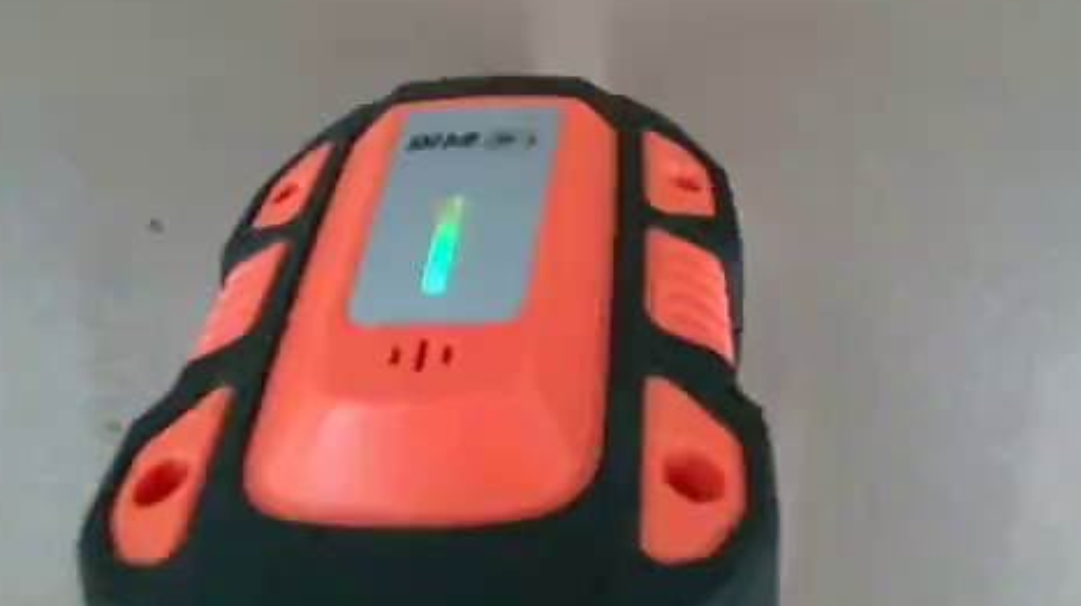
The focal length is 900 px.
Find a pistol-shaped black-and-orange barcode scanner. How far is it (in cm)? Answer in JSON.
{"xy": [427, 553], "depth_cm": 7.2}
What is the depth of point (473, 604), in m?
0.07
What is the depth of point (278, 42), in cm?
18.9
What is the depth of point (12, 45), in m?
0.19
